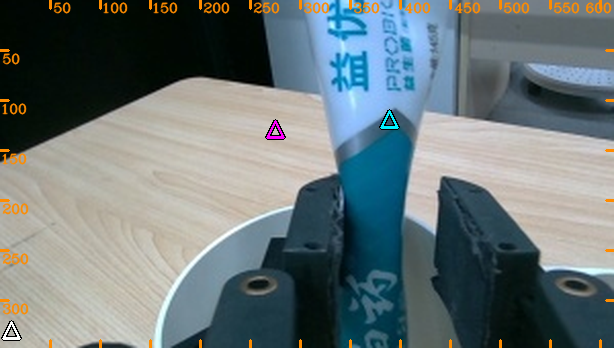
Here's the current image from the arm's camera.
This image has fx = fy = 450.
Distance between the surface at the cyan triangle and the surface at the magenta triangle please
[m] 0.334m
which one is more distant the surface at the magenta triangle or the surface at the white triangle The surface at the magenta triangle
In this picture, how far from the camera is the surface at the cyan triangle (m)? 0.090m
